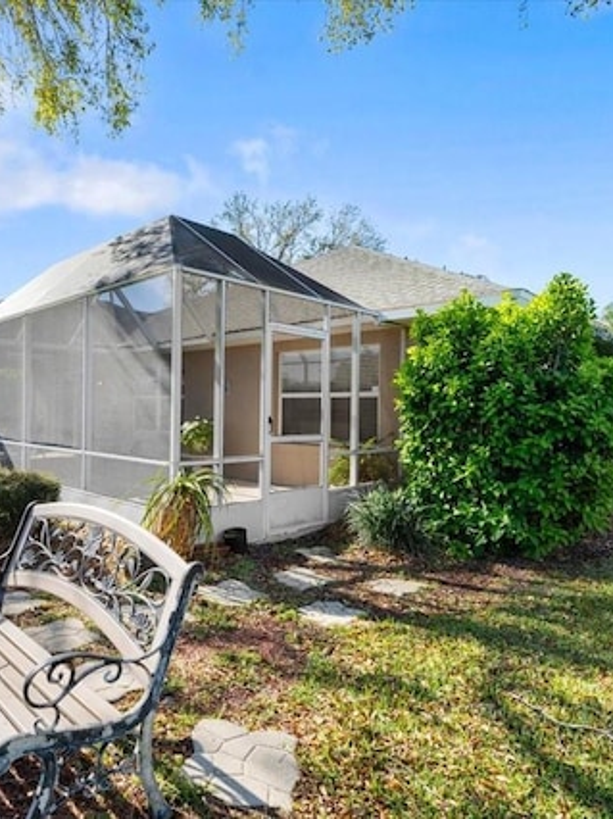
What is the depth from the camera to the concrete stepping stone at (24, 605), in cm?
490.2
